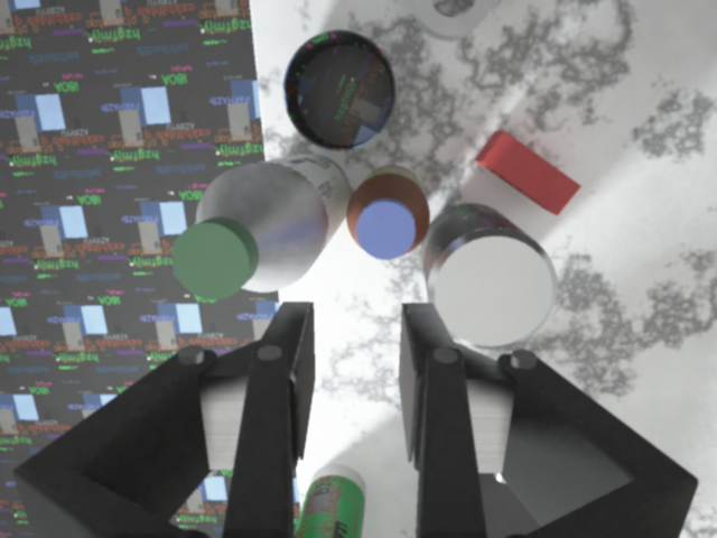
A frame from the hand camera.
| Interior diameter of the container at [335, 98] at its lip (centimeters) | 7.4 cm |
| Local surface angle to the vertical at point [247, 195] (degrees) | 25 degrees |
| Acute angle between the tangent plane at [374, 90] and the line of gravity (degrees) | 90 degrees |
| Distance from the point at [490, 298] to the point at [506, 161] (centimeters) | 10.6 cm |
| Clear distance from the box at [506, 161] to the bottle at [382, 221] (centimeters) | 4.3 cm |
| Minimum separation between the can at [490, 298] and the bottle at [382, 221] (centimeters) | 1.1 cm |
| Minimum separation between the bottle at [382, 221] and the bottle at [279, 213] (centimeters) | 0.6 cm |
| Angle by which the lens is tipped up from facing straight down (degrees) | 16 degrees |
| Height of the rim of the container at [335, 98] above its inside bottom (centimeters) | 3.6 cm |
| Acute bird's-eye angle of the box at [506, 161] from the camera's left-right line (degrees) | 34 degrees |
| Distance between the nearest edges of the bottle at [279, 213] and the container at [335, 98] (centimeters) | 0.8 cm |
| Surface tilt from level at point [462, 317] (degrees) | 0 degrees |
